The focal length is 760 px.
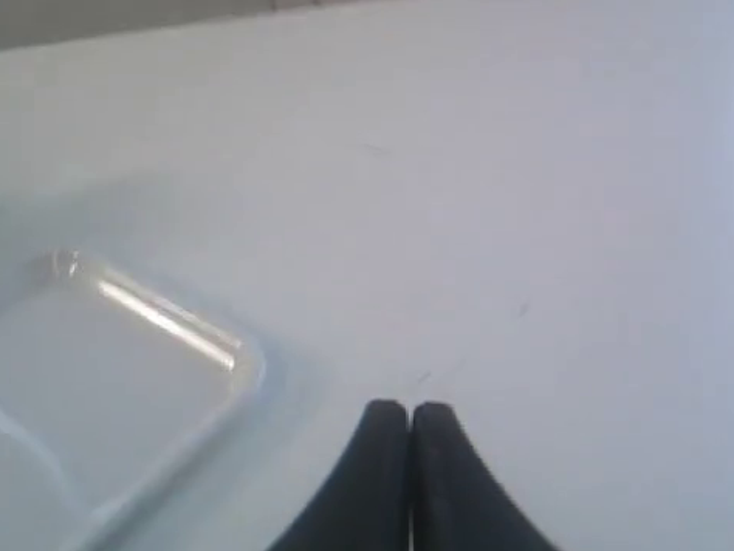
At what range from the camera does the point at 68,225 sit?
470 mm

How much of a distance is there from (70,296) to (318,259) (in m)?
0.133

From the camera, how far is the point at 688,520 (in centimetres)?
24.2

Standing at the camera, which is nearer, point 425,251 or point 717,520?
point 717,520

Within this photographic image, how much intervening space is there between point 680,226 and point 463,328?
117 millimetres

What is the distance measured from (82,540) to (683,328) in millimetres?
241

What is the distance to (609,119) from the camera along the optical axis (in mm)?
441

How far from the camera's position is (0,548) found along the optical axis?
0.296 meters

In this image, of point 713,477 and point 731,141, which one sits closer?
point 713,477

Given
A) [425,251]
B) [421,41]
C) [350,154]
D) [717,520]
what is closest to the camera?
[717,520]

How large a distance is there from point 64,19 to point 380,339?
29.39 inches

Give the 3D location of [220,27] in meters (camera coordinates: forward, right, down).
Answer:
(0.695, -0.132, -0.225)

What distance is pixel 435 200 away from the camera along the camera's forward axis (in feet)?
1.345

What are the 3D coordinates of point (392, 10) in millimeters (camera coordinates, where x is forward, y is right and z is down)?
(648, 22, -227)

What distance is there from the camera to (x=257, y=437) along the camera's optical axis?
30.7 cm

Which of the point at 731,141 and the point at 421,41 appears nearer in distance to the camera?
the point at 731,141

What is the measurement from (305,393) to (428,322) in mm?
62

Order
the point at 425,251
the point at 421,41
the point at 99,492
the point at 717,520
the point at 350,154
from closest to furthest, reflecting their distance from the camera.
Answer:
the point at 717,520 → the point at 99,492 → the point at 425,251 → the point at 350,154 → the point at 421,41

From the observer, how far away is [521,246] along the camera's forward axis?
0.365 m

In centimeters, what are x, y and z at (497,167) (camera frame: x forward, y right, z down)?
(42.4, 7.4, -6.1)

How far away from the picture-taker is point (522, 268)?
0.352 metres

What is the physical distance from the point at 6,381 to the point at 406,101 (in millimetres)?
292

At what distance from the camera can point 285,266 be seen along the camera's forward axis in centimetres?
39.1
